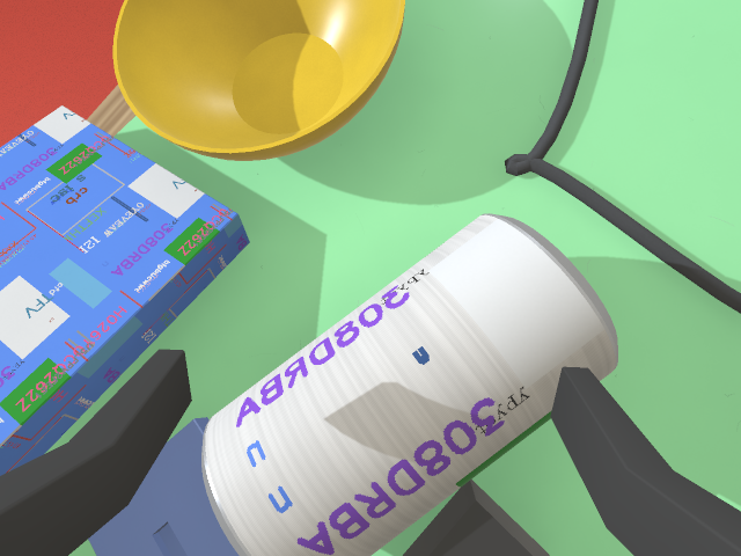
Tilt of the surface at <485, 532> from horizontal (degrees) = 0
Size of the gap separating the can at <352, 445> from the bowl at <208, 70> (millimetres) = 63
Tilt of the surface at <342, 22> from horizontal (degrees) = 41
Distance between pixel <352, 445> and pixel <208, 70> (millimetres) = 201
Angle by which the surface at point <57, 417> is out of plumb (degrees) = 0
